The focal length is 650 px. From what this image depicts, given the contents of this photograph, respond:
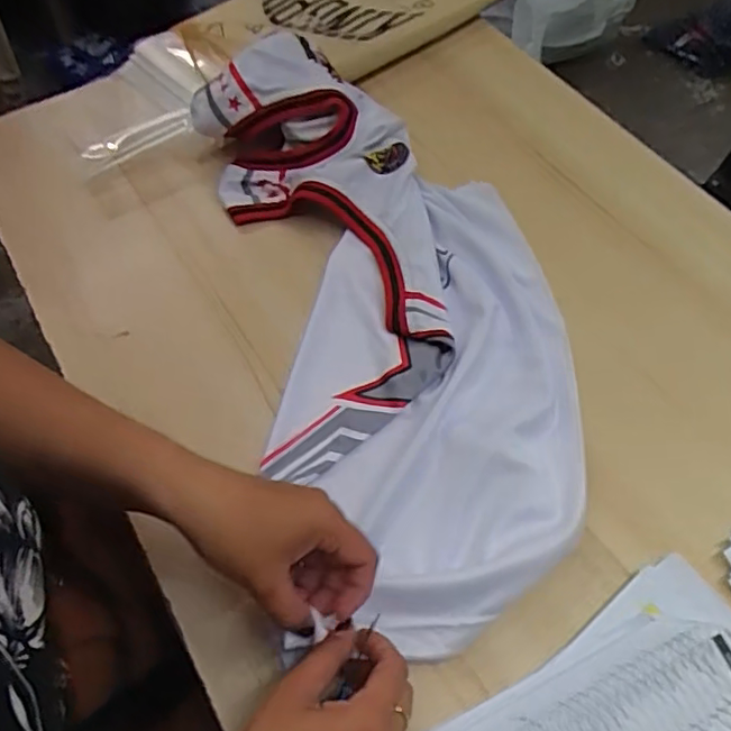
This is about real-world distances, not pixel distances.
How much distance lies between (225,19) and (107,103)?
17.6cm

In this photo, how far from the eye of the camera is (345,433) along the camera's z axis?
493 millimetres

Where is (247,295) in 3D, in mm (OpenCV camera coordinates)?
(-104, -61, 571)

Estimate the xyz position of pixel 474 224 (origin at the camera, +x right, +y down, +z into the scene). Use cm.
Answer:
(9.8, -12.7, 58.5)

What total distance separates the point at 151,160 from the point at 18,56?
1.485m

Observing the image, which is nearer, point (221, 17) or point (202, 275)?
point (202, 275)

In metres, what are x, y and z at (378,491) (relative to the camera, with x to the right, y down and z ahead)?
(0.010, 0.089, 0.459)

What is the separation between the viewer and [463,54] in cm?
76.0

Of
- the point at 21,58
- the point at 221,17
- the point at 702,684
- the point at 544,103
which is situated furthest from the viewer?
the point at 21,58

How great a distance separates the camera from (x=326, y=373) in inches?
20.49

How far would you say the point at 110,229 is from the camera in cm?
61.2

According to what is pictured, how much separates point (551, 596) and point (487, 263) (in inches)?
10.98

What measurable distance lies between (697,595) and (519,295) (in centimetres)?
26.0

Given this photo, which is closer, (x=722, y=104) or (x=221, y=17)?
(x=221, y=17)

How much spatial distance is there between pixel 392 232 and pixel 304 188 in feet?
0.298

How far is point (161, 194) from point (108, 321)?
160 millimetres

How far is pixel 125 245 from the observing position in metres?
0.603

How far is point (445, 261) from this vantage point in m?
0.575

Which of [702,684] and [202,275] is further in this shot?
[202,275]

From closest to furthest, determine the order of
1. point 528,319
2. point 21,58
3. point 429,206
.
point 528,319 < point 429,206 < point 21,58

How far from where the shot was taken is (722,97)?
194.7cm

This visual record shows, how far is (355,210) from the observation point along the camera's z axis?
590 mm

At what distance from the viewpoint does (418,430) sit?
0.488 meters
